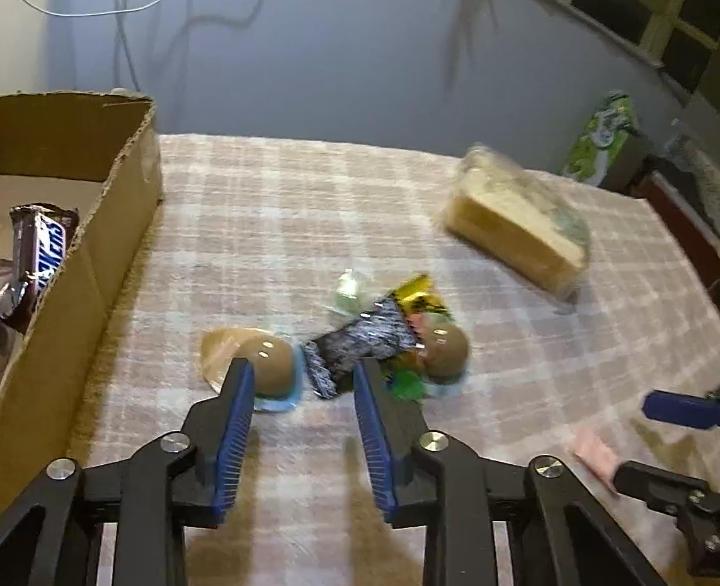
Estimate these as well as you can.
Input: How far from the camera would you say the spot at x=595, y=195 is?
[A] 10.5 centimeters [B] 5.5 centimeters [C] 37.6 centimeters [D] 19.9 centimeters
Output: [C]
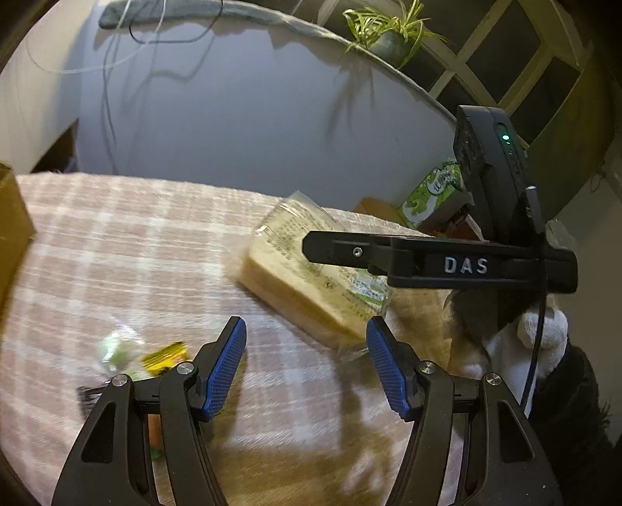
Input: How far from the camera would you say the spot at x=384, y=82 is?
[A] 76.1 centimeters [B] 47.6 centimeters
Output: [B]
